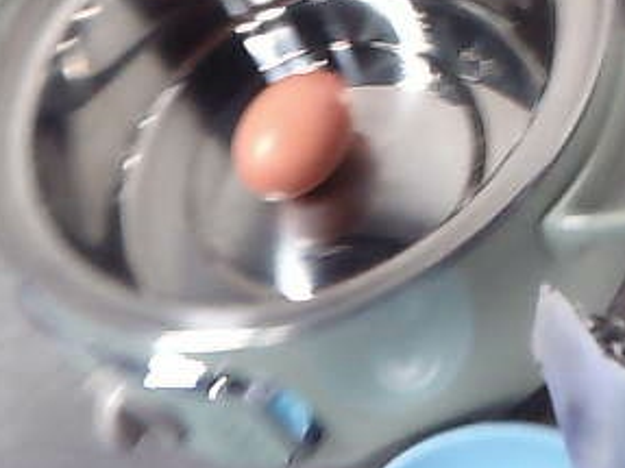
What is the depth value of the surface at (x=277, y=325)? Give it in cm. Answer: 29.4 cm
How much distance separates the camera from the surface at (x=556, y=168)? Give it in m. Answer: 0.292 m
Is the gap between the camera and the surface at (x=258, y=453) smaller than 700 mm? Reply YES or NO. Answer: YES
